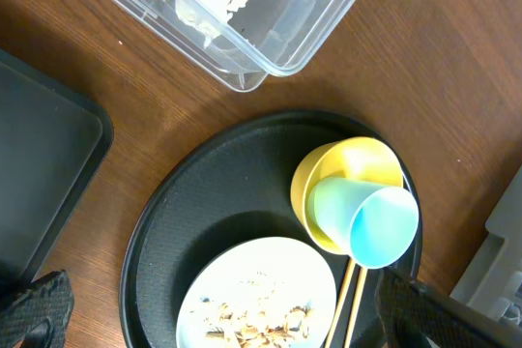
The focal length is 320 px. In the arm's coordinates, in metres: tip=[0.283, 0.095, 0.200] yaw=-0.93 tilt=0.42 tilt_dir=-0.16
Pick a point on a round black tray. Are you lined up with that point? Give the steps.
Round black tray: at (218, 206)
Going straight down, the gripper lands at: (156, 174)
Error right in the picture ≈ 0.061 m
Error up in the picture ≈ -0.035 m
Picture right, in the arm's axes = (cos(yaw), sin(yaw)) = (cos(-0.93), sin(-0.93)) = (0.598, -0.802)
Picture up, in the arm's axes = (-sin(yaw), cos(yaw)) = (0.802, 0.598)
Move = error right · picture right + error up · picture up = 0.061 · (0.598, -0.802) + (-0.035) · (0.802, 0.598) = (0.008, -0.070) m
Target = tip + move = (0.283, 0.095) + (0.008, -0.070) = (0.291, 0.025) m
Distance to move = √(0.008² + (-0.070)²) = 0.070 m
Lined up (within 0.02 m)? 0.070 ≥ 0.02, so no
